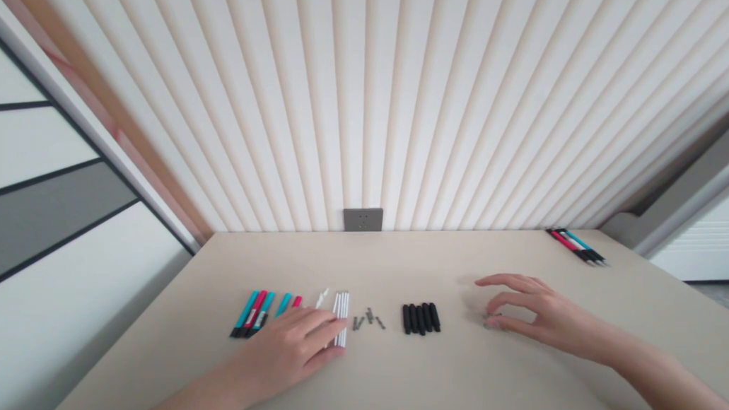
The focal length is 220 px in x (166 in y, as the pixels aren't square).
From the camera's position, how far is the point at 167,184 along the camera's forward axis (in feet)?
1.382

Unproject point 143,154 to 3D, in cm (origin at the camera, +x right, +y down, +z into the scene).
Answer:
(-38.0, -11.5, 36.9)

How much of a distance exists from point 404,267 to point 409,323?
0.407 ft

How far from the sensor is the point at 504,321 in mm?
311

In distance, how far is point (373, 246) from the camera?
1.637ft

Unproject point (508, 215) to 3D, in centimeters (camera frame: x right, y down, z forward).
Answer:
(34.5, 3.3, 54.7)

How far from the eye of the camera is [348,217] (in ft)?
1.668

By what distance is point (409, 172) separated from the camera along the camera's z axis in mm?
1079

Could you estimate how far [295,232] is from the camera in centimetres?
54.0

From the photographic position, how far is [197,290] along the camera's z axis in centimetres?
37.9

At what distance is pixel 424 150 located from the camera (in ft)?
3.307

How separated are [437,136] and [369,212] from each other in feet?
2.260

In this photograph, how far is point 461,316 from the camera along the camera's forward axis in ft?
1.170

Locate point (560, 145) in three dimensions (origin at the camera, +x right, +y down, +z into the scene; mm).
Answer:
(348, -142, 403)
